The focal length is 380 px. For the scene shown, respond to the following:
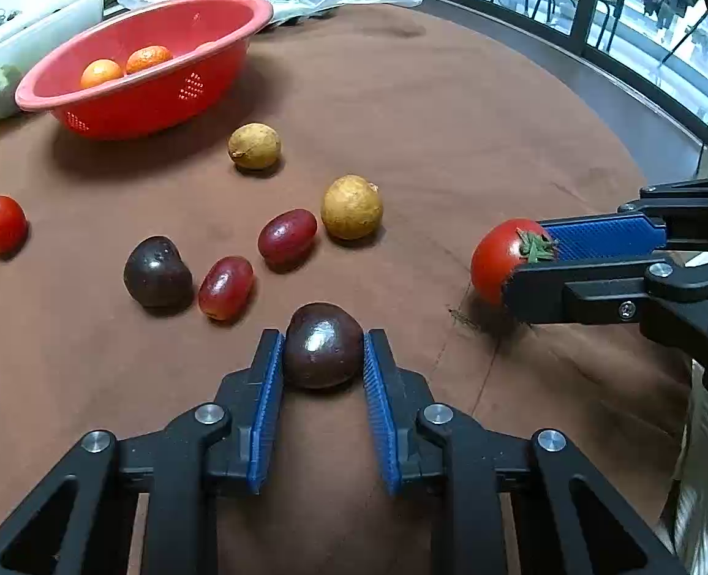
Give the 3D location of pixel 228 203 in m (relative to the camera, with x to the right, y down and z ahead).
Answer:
(-0.062, -0.041, 0.176)

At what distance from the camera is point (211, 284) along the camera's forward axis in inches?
5.25

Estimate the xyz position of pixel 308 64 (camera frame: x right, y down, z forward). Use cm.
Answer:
(-3.4, -17.9, 26.6)

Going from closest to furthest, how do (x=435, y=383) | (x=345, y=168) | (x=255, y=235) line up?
(x=435, y=383)
(x=255, y=235)
(x=345, y=168)

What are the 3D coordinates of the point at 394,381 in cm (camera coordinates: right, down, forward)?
(1.1, 2.5, 9.6)

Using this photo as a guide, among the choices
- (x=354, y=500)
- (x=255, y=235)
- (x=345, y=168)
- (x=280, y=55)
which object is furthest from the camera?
(x=280, y=55)

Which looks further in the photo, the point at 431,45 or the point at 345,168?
the point at 431,45

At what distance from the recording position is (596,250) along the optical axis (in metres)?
0.119

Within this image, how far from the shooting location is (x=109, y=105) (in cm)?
15.7

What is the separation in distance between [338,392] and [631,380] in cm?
12.8

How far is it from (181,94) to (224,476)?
20.1 cm

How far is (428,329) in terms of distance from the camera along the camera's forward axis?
0.144 metres

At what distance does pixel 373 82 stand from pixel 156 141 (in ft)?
0.528

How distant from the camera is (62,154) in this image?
199 mm

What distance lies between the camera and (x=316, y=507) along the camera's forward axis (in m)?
0.107

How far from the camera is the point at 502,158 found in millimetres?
207

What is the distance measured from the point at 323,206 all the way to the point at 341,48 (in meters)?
0.222

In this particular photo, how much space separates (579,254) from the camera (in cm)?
12.3

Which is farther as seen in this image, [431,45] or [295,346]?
[431,45]

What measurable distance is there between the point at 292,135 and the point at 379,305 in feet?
0.399

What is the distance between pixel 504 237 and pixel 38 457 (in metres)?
0.192

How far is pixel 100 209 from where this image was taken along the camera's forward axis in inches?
6.73

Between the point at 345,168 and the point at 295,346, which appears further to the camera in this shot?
the point at 345,168
